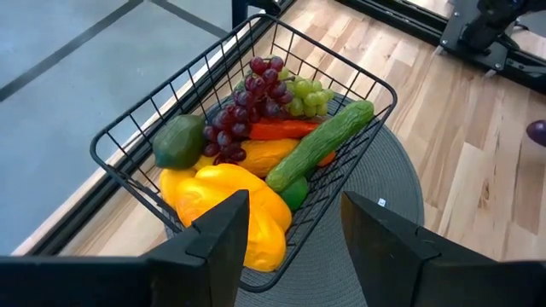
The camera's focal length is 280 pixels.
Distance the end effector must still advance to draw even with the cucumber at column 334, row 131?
22.1 centimeters

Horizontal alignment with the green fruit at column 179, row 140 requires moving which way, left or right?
Left

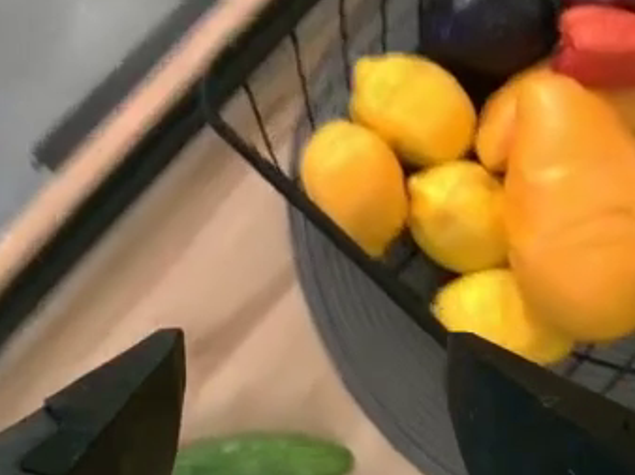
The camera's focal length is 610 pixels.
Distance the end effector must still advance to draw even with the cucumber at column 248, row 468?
13.7 centimeters

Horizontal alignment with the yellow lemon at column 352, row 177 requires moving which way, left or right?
Right

